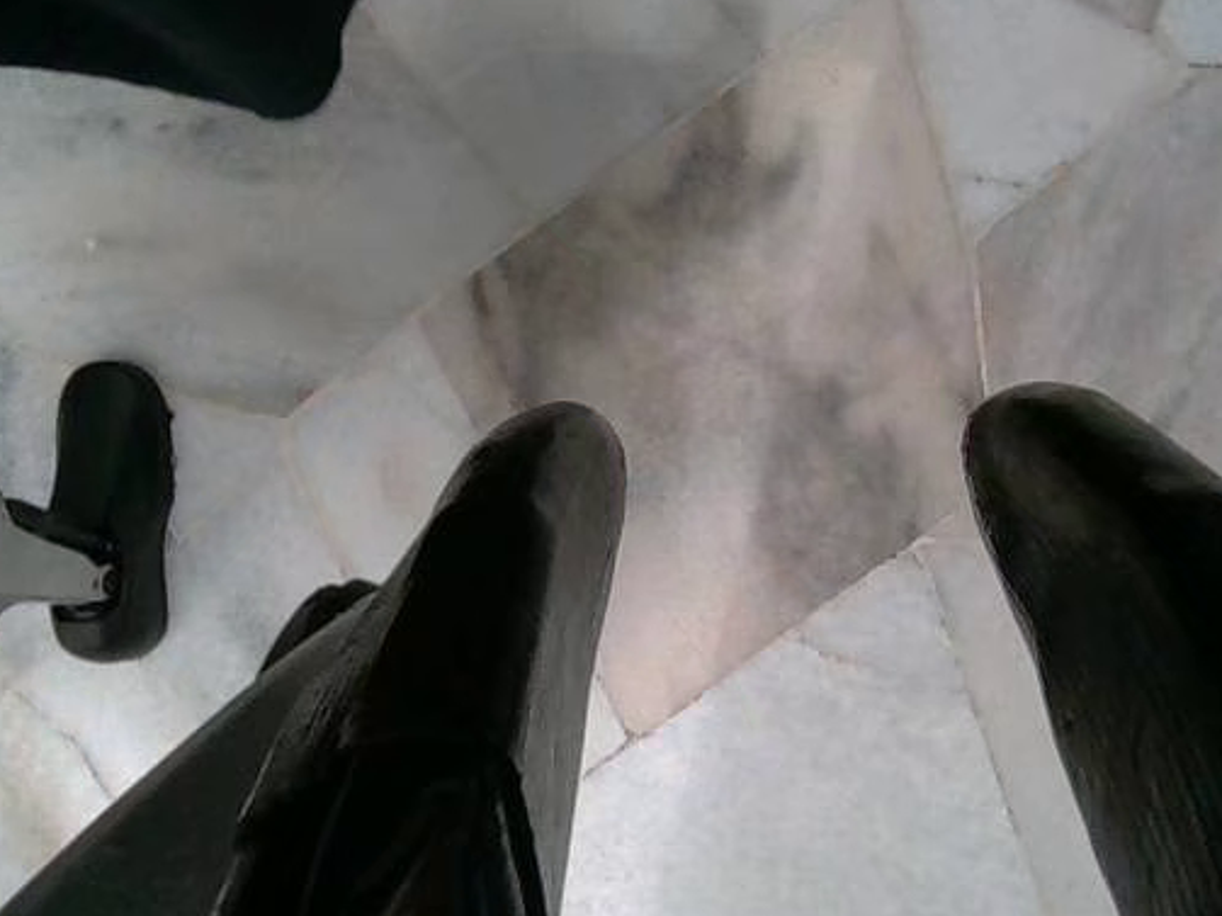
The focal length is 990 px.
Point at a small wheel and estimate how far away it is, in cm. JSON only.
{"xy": [115, 419], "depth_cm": 61.1}
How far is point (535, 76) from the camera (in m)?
0.627
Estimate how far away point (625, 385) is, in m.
0.644
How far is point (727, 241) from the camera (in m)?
0.638
